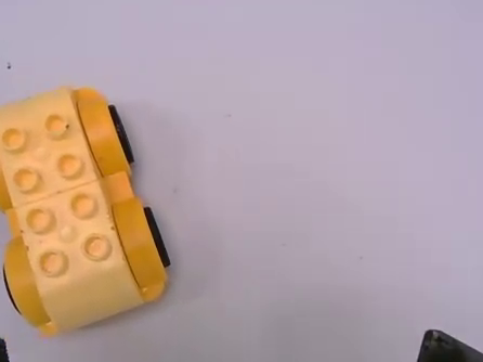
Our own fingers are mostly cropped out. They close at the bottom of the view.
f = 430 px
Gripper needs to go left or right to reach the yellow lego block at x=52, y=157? Left.
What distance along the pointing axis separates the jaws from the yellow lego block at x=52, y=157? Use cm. About 7.5 centimeters.
